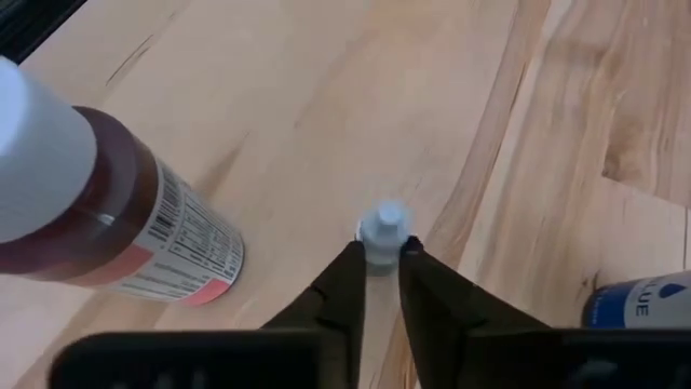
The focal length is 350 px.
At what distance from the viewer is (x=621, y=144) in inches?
6.13

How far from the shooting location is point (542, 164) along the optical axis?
151 mm

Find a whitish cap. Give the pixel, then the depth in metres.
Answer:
(383, 228), 0.113 metres

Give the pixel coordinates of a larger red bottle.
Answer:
[131,231]

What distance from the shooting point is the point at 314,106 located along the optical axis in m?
0.161

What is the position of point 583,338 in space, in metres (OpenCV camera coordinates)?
(0.023, 0.014, 0.035)

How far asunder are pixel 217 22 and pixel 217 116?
0.192 feet

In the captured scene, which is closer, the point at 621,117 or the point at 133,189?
the point at 133,189

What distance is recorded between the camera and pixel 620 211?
0.472 ft

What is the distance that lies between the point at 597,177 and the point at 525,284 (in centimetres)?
6.0

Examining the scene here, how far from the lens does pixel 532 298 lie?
13.1 cm

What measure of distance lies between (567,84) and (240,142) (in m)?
0.157

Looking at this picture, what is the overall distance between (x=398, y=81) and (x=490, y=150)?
54mm

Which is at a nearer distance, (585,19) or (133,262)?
(133,262)

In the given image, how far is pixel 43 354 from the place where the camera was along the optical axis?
0.399 ft

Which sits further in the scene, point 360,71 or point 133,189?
point 360,71

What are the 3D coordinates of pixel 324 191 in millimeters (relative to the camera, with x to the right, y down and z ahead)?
(-11, -1, 146)

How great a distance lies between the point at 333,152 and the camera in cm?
15.2

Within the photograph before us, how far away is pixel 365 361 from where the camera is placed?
122 millimetres
